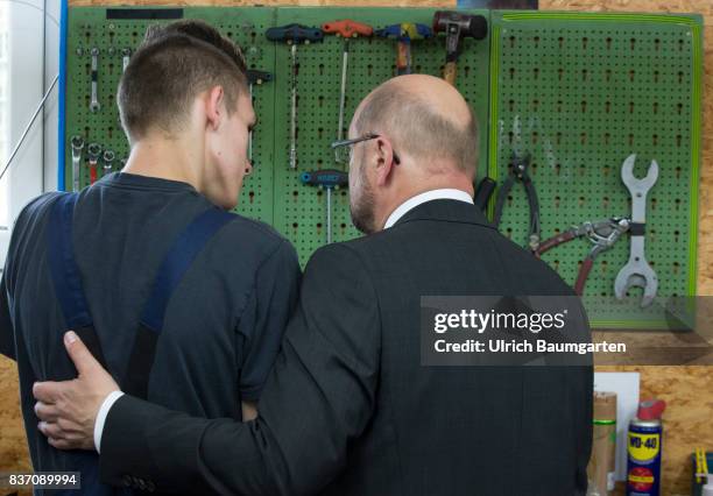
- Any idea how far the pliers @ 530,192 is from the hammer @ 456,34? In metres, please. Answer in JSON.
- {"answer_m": 0.34}
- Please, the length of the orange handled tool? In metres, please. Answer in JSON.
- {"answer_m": 0.28}
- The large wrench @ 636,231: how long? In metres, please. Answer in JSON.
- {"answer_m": 0.30}
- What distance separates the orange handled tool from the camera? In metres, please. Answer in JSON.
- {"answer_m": 2.50}
